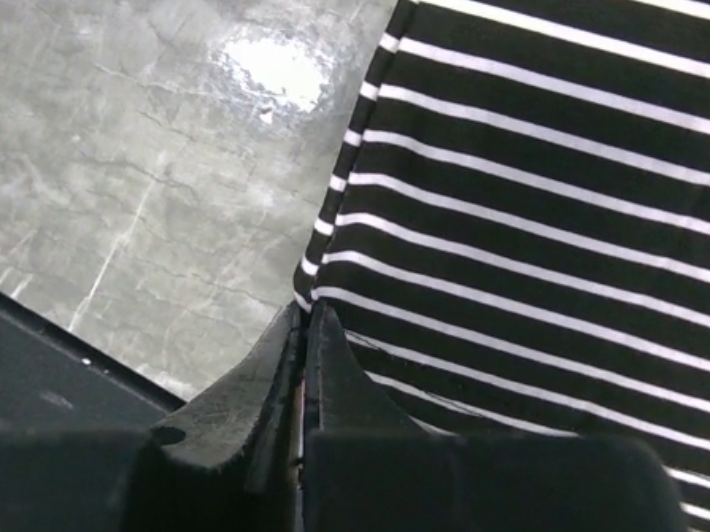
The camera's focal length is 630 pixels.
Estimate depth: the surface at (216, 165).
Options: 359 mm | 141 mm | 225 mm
141 mm
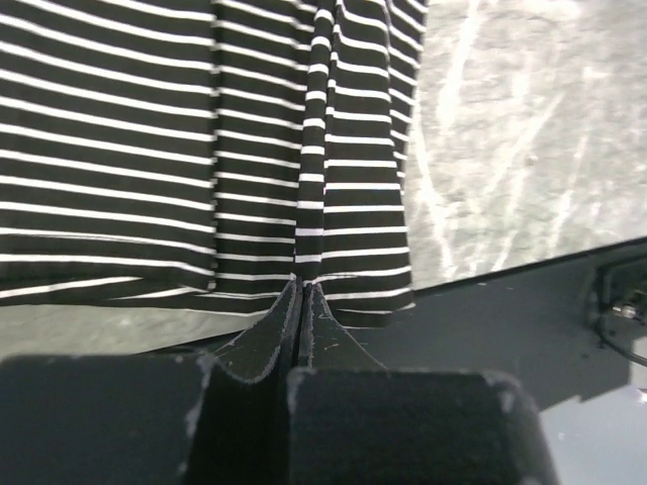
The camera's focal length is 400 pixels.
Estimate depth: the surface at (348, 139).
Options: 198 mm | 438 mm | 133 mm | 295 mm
198 mm
